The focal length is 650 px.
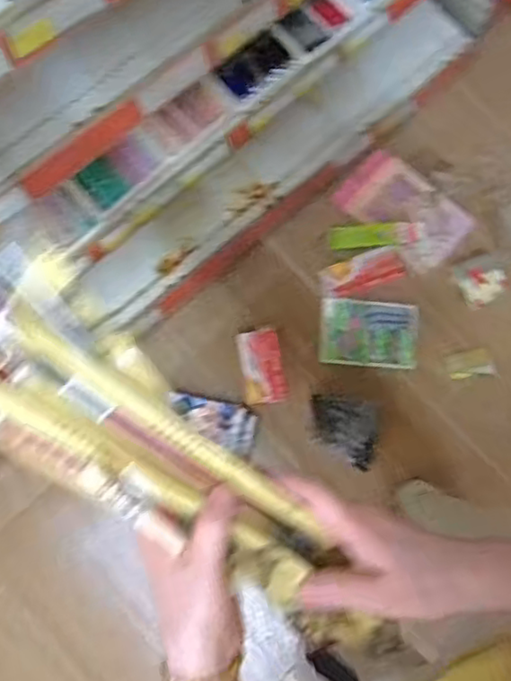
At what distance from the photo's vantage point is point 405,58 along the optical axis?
4.813 ft

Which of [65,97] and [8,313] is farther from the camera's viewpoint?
[65,97]

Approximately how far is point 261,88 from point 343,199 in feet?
1.952

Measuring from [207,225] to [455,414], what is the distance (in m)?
0.660

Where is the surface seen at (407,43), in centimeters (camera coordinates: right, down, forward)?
(34.2, -66.9, 144.6)

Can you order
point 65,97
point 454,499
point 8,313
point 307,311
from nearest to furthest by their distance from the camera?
point 8,313
point 65,97
point 454,499
point 307,311

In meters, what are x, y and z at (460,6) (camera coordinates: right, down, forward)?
(0.450, -0.734, 1.408)

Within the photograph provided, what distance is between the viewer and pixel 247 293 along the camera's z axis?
4.750 feet

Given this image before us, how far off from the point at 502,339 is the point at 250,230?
60.9cm

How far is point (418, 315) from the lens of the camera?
55.90 inches

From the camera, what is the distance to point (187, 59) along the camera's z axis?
2.683 ft

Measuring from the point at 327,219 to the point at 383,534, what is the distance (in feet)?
3.667

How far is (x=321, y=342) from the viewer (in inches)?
54.55

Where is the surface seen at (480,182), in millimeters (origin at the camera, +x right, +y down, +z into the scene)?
(561, -392, 1598)

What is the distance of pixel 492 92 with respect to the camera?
152.1 centimetres

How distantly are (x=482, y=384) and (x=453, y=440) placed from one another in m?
0.145

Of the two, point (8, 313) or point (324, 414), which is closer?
point (8, 313)

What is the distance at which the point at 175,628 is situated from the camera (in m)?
0.384

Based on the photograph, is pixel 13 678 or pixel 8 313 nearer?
pixel 8 313

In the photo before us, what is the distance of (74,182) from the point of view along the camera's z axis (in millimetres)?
1012

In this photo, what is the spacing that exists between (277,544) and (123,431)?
12.3 cm

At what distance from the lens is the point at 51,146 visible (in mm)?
772

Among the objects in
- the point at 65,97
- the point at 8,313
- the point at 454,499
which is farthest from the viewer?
the point at 454,499
